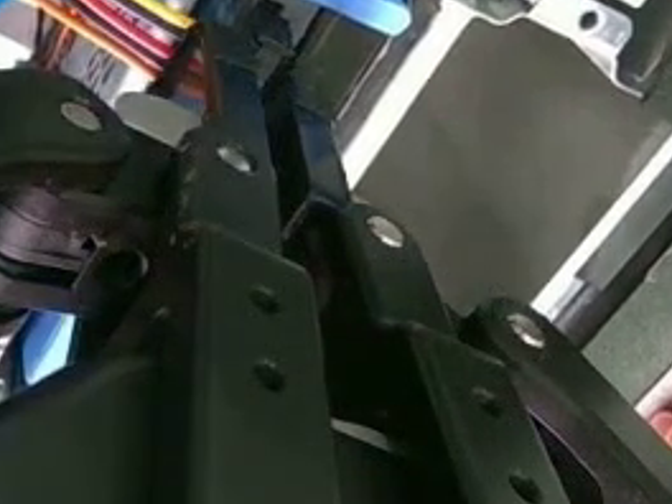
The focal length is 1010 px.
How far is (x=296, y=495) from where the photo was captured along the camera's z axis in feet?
0.240

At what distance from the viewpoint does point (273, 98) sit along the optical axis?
0.506 ft

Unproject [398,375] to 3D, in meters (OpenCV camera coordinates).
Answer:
(0.006, 0.012, 0.104)

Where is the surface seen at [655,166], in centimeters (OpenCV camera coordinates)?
(5.1, -1.4, 17.2)

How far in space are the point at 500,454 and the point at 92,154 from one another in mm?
50

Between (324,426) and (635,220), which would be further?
(635,220)

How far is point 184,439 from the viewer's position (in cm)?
7.3

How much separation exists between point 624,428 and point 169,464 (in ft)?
0.198

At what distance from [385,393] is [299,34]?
74 mm

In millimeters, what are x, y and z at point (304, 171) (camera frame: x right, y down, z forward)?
(-4, -11, 137)

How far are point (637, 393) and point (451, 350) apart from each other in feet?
0.319

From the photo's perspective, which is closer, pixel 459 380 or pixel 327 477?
pixel 327 477

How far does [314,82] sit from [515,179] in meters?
0.083

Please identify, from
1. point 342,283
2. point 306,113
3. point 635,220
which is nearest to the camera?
point 342,283

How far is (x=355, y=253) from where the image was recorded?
4.81 inches

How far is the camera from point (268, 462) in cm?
7.4

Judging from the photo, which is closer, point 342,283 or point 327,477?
point 327,477

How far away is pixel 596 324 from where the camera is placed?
0.182 m

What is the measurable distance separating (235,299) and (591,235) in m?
0.104

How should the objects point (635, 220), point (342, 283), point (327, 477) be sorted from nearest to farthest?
1. point (327, 477)
2. point (342, 283)
3. point (635, 220)

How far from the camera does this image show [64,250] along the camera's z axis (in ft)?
0.359

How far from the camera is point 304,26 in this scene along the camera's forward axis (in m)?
0.160

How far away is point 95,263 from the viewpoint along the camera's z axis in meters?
0.111
